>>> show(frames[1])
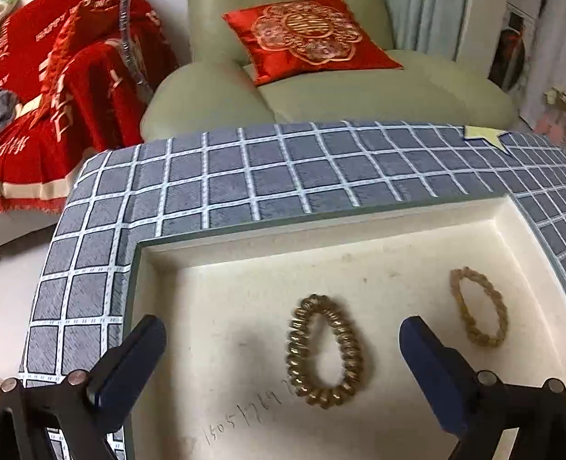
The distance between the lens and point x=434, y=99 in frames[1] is 21.5 inches.
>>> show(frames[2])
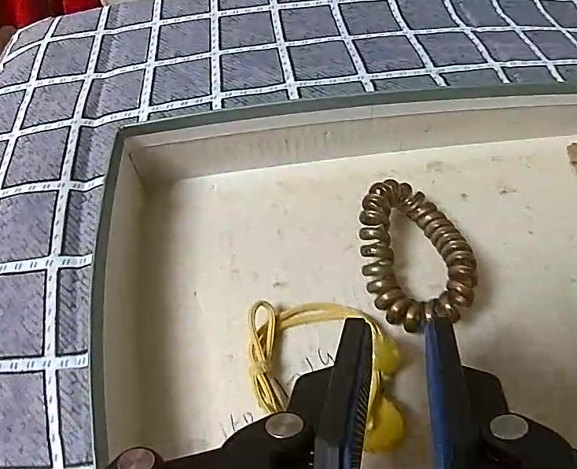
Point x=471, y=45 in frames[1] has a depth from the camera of 30.2 inches.
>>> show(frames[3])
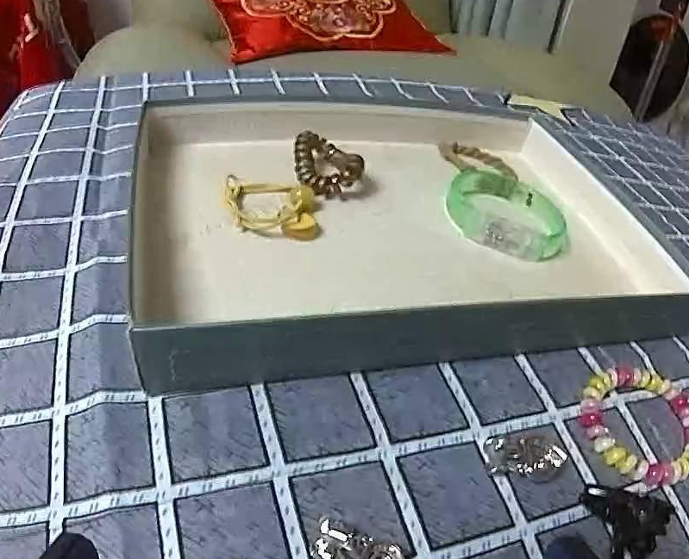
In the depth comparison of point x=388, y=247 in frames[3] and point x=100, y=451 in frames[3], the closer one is point x=100, y=451 in frames[3].
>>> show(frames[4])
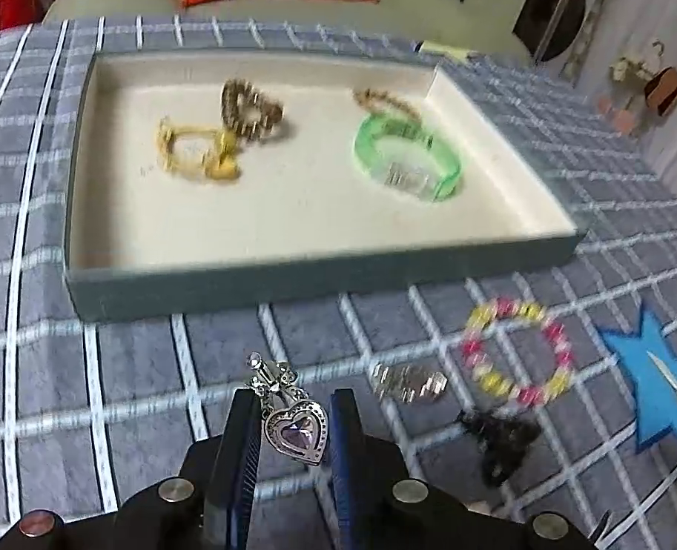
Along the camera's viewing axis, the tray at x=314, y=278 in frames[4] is 7.8 inches out.
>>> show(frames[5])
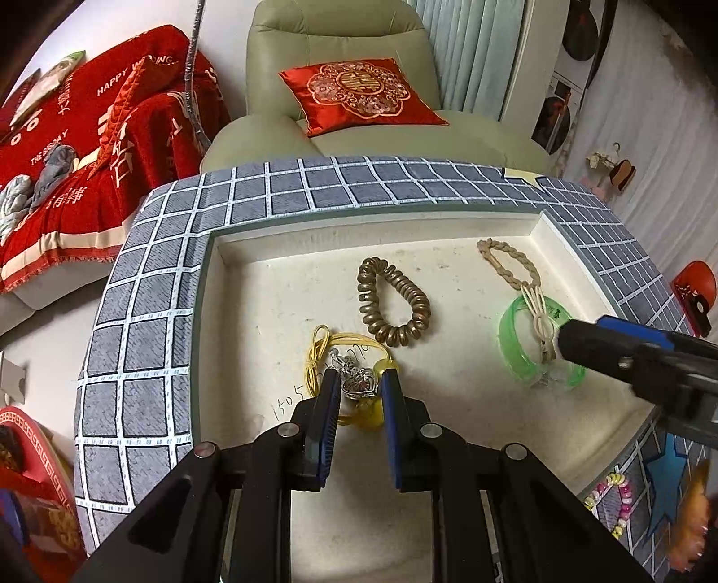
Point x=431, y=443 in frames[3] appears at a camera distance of 7.3 inches.
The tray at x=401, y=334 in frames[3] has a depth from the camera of 7.8 inches.
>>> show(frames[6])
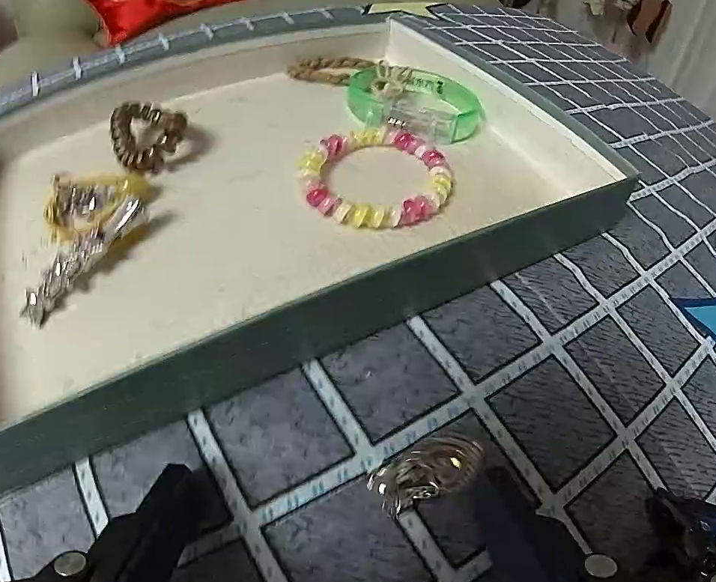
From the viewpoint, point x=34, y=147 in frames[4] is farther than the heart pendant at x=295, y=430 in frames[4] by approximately 4.2 inches.
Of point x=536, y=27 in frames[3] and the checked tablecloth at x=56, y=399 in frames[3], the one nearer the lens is the checked tablecloth at x=56, y=399 in frames[3].
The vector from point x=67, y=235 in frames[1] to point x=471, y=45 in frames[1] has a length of 53.0 inches.
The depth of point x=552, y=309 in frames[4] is 10.1 inches.
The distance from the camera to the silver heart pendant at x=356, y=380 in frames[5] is 5.3 inches.
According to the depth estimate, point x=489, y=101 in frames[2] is 7.5 inches from the camera.
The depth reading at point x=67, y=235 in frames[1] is 7.9 inches.
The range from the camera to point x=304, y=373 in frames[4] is 7.4 inches.
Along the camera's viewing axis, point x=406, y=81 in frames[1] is 23.3 inches out.
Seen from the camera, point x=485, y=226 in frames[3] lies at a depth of 11.1 inches.
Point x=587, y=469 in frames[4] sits 7.5 inches from the camera.
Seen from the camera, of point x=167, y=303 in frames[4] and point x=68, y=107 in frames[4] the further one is point x=68, y=107 in frames[4].
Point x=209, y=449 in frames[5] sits 2.6 inches from the camera.
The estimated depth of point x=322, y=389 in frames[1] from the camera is 4.9 inches.
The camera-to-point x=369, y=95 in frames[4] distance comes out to 14.0 inches.
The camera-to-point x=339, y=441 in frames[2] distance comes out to 2.9 inches.
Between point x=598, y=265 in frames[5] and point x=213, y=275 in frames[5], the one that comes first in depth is point x=213, y=275 in frames[5].
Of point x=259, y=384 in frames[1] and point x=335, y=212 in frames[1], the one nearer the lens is point x=259, y=384 in frames[1].
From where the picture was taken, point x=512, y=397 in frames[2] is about 5.7 inches away.
